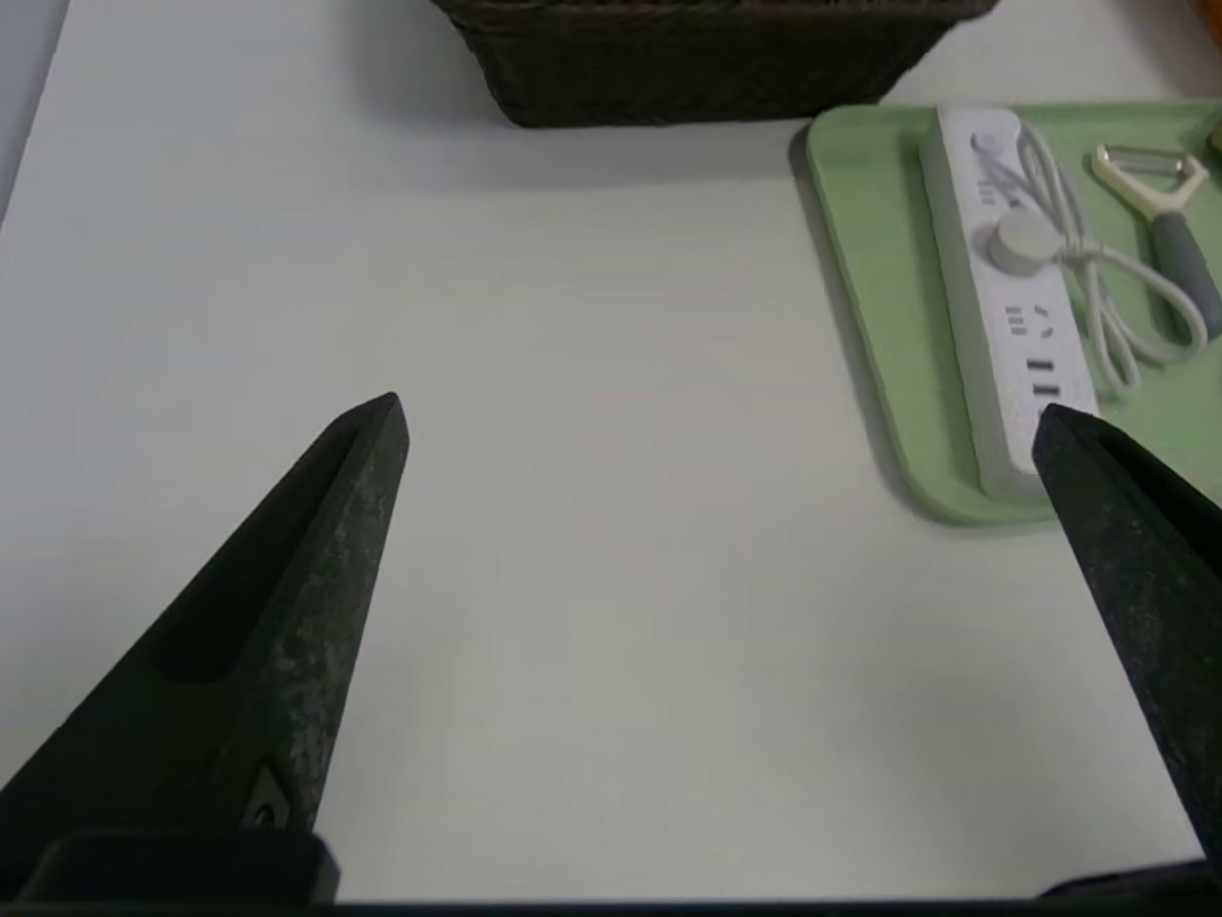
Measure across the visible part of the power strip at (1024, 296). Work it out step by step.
Physical size ≈ 5.6 cm
Opposite edges: (949, 310), (1067, 288)
Size in pixels = √((1067 − 949)² + (310 − 288)²) = 120 px
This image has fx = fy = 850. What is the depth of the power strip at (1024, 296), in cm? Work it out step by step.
Depth = focal length × physical size ÷ size in pixels = 850 × 5.6 ÷ 120 = 39.7 cm
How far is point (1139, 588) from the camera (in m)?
0.10
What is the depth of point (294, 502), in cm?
9.8
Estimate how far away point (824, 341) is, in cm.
42.7
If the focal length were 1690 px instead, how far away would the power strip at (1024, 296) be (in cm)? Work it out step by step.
Depth = focal length × physical size ÷ size in pixels = 1690 × 5.6 ÷ 120 = 78.9 cm
